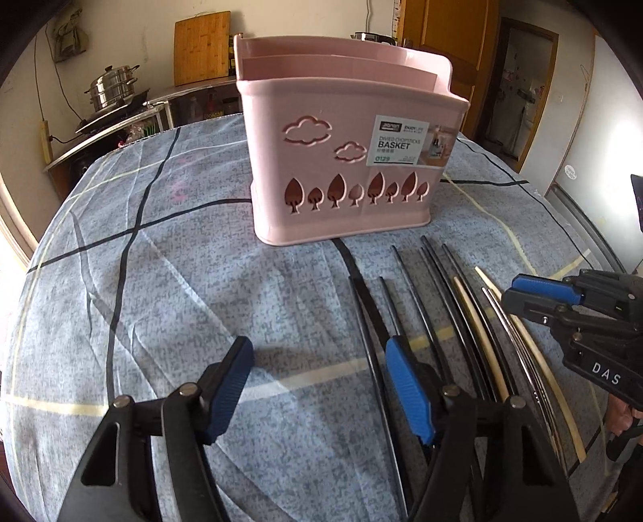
Of the spot at pixel (399, 404) and the pink basket at (345, 160), the one nearer the lens is the spot at pixel (399, 404).
The spot at pixel (421, 294) has a depth from the camera of 14.6 centimeters.
Seen from the camera, the spot at pixel (399, 153) lies at a depth of 13.7 centimeters.
Of the spot at pixel (200, 400) and the spot at pixel (230, 329), the more distant from the viewpoint is the spot at pixel (230, 329).
The distance from the pink basket at (345, 160) to the spot at pixel (230, 329) is 11.6 centimeters.
